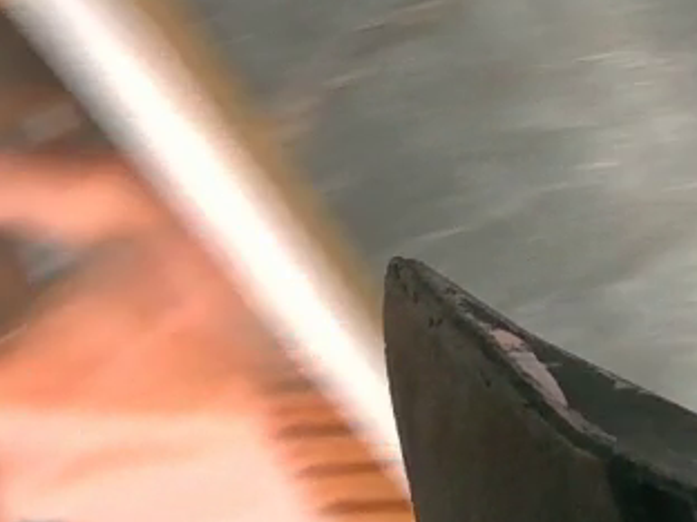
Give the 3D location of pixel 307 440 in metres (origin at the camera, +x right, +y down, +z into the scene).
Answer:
(-0.013, 0.050, 0.279)

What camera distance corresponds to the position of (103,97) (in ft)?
0.770

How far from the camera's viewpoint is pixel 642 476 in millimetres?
76

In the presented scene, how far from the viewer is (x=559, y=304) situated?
0.274 meters

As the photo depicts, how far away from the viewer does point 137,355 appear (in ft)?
0.864

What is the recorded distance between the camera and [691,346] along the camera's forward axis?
0.928 ft

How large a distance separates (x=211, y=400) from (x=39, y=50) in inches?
4.22

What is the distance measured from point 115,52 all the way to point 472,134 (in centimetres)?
9.2

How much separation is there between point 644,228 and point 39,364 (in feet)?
0.541

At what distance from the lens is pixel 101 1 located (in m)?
0.226

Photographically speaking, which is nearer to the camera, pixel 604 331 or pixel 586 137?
pixel 586 137

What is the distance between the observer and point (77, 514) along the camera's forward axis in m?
0.282

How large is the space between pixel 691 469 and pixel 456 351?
41 millimetres

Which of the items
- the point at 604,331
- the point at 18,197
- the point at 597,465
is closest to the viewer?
the point at 597,465

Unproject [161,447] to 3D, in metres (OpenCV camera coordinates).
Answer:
(-0.054, 0.053, 0.276)

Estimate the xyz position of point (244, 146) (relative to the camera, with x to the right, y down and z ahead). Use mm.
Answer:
(-27, -29, 246)

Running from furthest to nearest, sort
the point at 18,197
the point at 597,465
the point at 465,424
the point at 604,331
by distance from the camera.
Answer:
the point at 604,331
the point at 18,197
the point at 465,424
the point at 597,465

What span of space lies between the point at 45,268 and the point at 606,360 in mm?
154

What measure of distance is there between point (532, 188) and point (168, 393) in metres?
0.112

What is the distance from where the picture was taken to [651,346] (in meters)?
0.282

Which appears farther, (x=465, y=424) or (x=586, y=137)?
(x=586, y=137)

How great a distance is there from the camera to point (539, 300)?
0.895 feet
